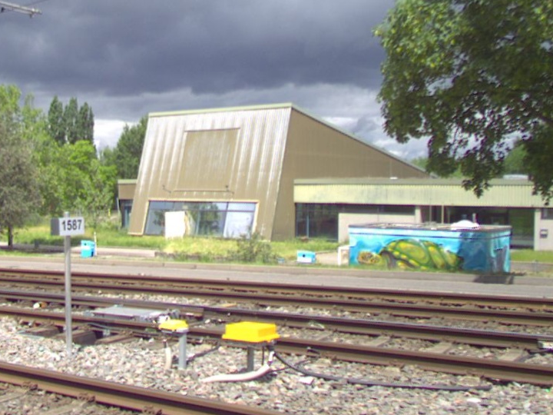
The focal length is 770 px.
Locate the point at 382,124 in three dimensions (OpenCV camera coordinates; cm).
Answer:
(223, -177, 1797)

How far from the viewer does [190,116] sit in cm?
6238

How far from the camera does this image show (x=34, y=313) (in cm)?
946

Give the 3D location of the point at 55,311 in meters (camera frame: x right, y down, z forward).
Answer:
(-3.13, 1.45, 10.60)

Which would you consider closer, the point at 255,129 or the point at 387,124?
the point at 387,124

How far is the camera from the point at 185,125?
62.1 m

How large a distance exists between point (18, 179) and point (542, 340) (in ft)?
99.4

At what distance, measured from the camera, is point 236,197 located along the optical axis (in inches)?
2288

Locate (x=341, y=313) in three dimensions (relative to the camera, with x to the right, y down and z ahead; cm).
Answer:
(83, 139, 1083)

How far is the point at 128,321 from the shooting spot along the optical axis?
8.77m

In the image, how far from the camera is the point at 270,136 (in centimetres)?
5825

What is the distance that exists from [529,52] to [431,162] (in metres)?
4.23

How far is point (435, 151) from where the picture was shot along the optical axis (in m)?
18.7

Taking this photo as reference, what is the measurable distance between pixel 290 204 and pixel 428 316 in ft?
158

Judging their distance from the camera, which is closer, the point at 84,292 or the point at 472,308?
the point at 472,308

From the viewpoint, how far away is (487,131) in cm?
1853

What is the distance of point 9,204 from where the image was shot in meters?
34.4

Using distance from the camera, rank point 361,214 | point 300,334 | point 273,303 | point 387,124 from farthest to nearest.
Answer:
point 361,214
point 387,124
point 273,303
point 300,334

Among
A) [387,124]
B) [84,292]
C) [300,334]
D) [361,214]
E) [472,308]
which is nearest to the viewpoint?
[300,334]

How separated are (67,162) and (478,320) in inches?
1918

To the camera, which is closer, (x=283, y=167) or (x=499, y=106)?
(x=499, y=106)

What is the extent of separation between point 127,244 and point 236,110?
13.3 meters

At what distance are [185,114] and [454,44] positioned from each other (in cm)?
4860
